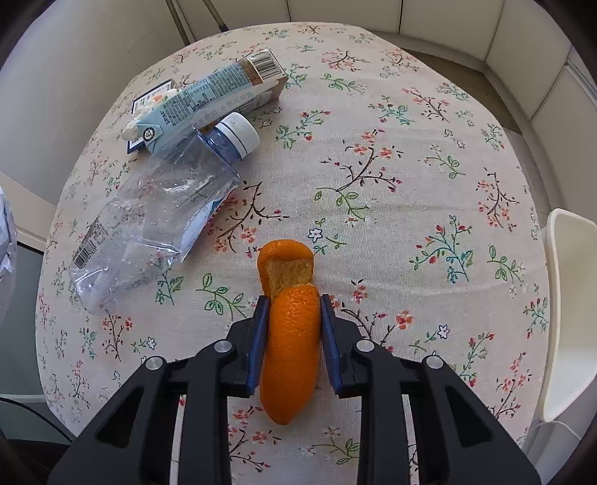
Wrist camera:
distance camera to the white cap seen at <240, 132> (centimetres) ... 13.3
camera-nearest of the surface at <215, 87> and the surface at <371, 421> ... surface at <371, 421>
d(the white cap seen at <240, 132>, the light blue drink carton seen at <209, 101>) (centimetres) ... 4.2
